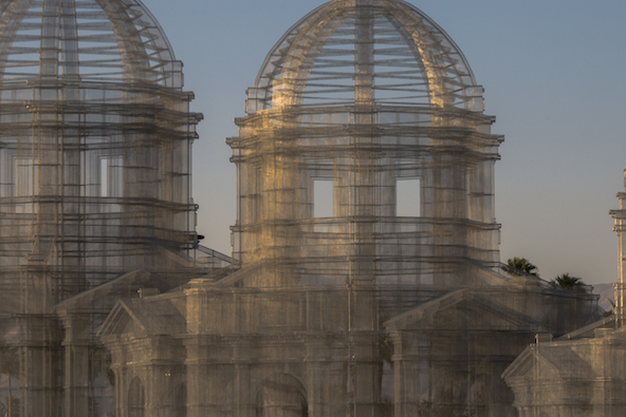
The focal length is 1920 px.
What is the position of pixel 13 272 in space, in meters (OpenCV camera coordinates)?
(-8.84, 1.90, 56.57)

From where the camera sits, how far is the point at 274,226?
4941cm

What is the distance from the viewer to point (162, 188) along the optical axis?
5822 cm

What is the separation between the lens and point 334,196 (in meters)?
49.4

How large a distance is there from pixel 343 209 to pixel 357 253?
54.1 inches

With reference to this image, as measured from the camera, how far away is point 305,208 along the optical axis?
4966 cm

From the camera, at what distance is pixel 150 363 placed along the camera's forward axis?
47.2 m

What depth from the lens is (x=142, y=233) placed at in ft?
188

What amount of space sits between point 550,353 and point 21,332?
2103 cm

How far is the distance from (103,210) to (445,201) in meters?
12.3

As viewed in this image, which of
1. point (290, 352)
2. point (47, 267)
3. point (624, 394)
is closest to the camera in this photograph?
point (624, 394)

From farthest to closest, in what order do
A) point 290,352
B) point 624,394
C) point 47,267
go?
point 47,267 > point 290,352 > point 624,394

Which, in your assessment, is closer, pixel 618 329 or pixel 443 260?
pixel 618 329

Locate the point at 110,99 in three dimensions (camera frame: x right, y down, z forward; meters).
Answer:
(-6.00, -3.22, 56.86)

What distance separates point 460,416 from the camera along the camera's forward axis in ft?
152

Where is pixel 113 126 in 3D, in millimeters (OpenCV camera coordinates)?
(-5886, -2435, 56693)

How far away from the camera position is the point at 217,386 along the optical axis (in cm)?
4682

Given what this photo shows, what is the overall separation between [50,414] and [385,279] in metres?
12.3

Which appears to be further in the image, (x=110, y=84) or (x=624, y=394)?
(x=110, y=84)

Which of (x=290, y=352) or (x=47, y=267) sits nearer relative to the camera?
(x=290, y=352)

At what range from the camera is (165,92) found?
57.2m

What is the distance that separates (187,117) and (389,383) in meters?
13.8

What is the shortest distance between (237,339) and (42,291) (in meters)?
10.9
